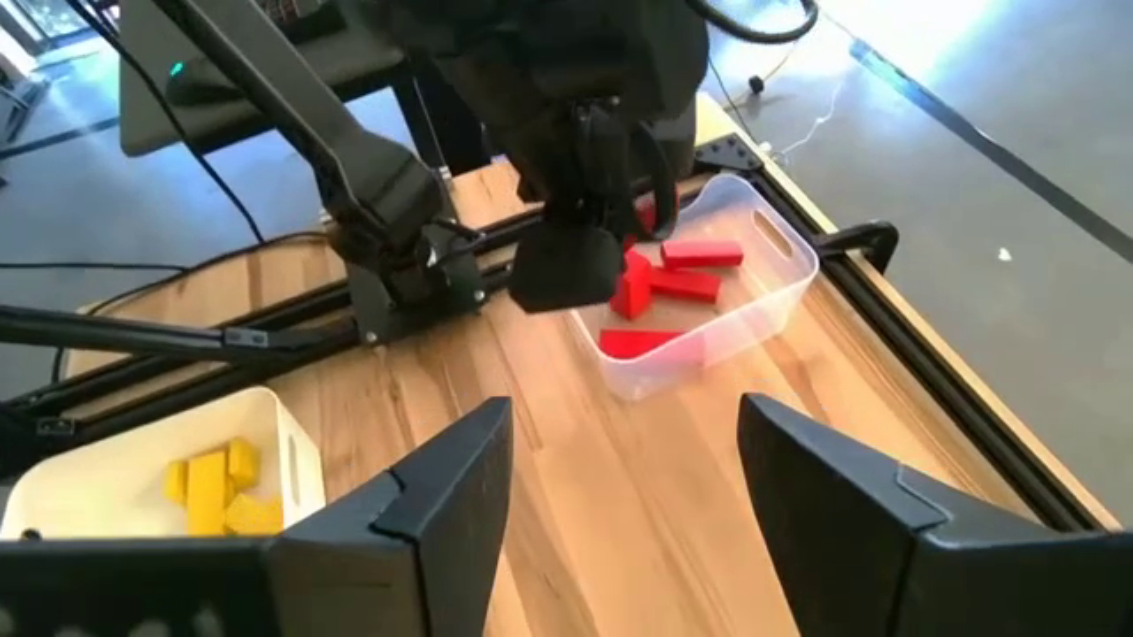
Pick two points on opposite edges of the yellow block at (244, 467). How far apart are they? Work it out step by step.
Real size ~ 3.9 cm
Endpoints: (244, 439), (244, 487)
Size in the image = 487 - 439 = 48 px
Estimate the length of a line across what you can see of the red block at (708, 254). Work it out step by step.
Real size ~ 7.6 cm
Endpoints: (662, 254), (742, 254)
Size in the image = 742 - 662 = 80 px
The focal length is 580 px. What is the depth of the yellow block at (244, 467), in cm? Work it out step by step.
Depth = focal length * real size / size in the image = 580 * 3.9 / 48 = 47.1 cm
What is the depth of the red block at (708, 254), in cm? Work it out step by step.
Depth = focal length * real size / size in the image = 580 * 7.6 / 80 = 55.1 cm
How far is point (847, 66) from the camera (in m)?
2.176
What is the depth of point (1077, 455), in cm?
127.2
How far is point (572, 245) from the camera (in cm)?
32.7
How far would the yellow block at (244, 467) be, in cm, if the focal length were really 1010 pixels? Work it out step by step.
Depth = focal length * real size / size in the image = 1010 * 3.9 / 48 = 82.1 cm
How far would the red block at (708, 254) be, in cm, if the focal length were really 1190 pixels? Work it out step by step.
Depth = focal length * real size / size in the image = 1190 * 7.6 / 80 = 113.0 cm
